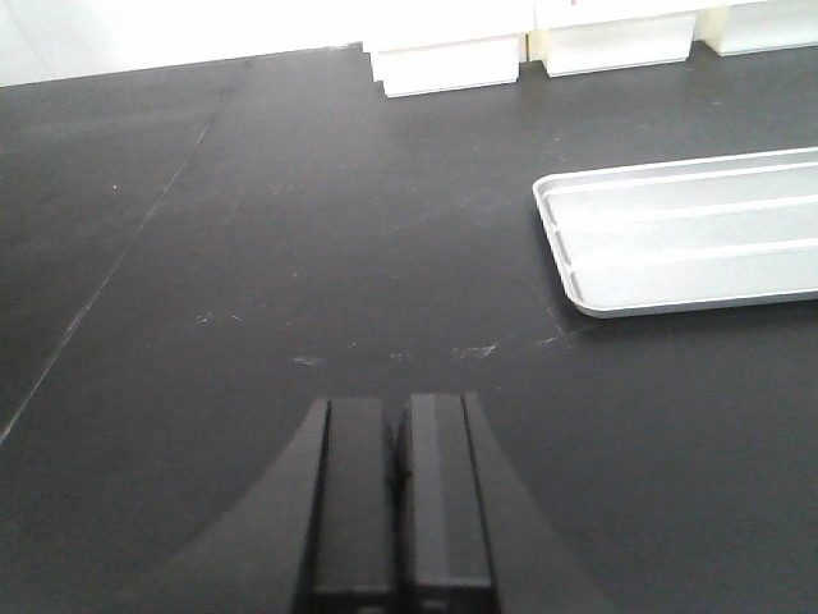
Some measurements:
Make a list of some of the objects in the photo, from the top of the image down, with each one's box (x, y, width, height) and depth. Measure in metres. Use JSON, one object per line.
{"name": "white plastic bin", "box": [698, 0, 120, 55], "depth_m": 0.565}
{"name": "white plastic bin", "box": [529, 0, 187, 77], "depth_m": 0.582}
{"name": "white plastic bin", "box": [364, 0, 169, 97], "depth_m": 0.587}
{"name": "silver metal tray", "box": [533, 147, 285, 170], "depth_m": 0.369}

